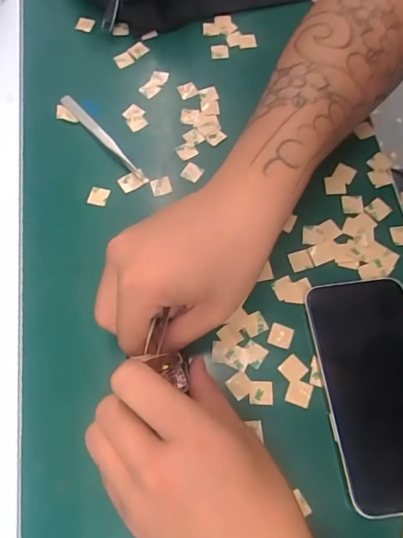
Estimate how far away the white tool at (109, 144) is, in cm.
37.1
